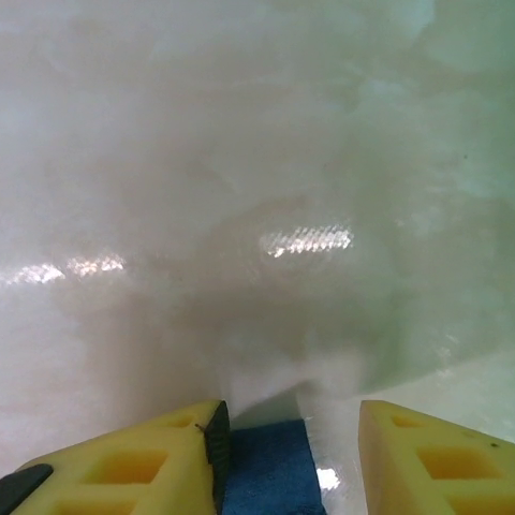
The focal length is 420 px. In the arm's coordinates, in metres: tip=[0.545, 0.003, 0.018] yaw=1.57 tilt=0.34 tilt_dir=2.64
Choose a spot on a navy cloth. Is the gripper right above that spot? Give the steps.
Navy cloth: pixel (273, 474)
Where the gripper would land: (289, 409)
Offset right in the picture: about -0.005 m
Offset up in the picture: about -0.014 m
Picture right, in the arm's axes = (cos(yaw), sin(yaw)) = (cos(1.57), sin(1.57)) = (0.001, 1.000)
Picture up, in the arm's axes = (-sin(yaw), cos(yaw)) = (-1.000, 0.001)
Move = offset right * picture right + offset up * picture up = -0.005 * (0.001, 1.000) + (-0.014) * (-1.000, 0.001) = (0.014, -0.005) m
Goal = tip + move = (0.545, 0.003) + (0.014, -0.005) = (0.559, -0.002) m
Length of the move = sqrt(0.014^2 + (-0.005)^2) = 0.015 m
Lined up (within 0.02 m)? 0.015 < 0.02, so yes
